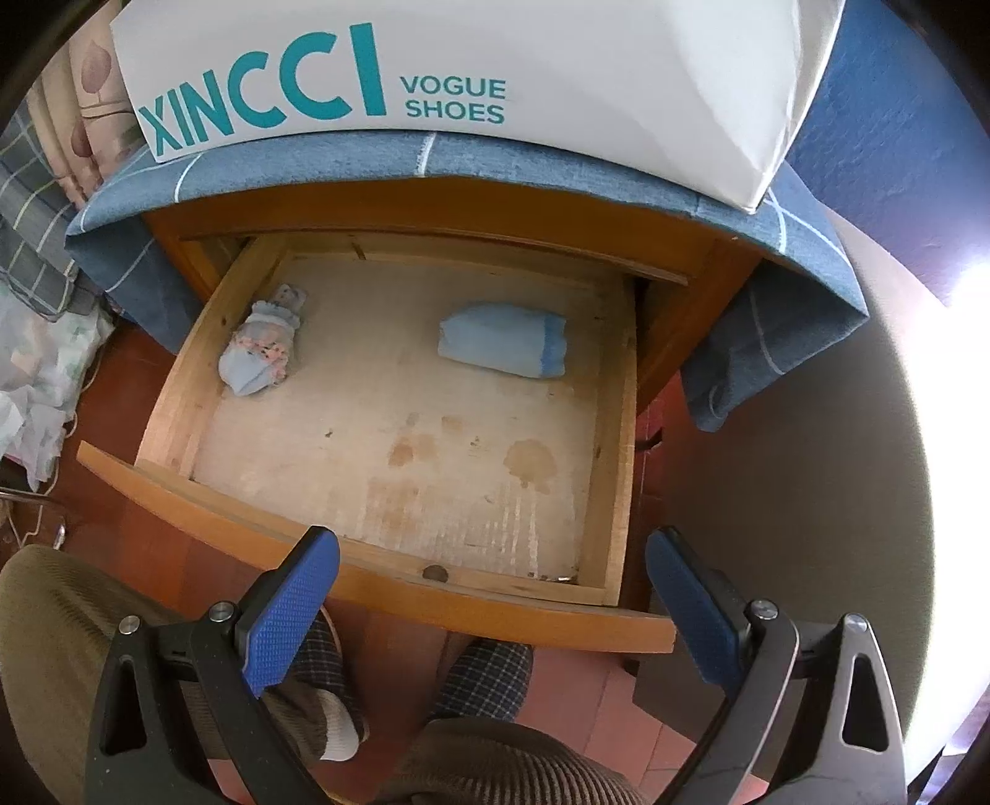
**Jaw opening for the light blue roll at (505, 347) in cm? No need to be exact.**
Somewhere near 5 cm.

**What length does the light blue roll at (505, 347) have in cm? No need to be exact.**
10 cm, roughly.

**i need the depth for the light blue roll at (505, 347)
Measure in cm. No need to be exact.**
Its depth is about 28 cm.

**need distance the open wooden drawer at (384, 594) to the light blue roll at (505, 347)
Measure in cm. No need to be exact.**
About 20 cm.

**Tell me the distance from the viewpoint to the smaller patterned blue roll at (263, 350). Measure in cm. No need to be exact.**
It's 27 cm away.

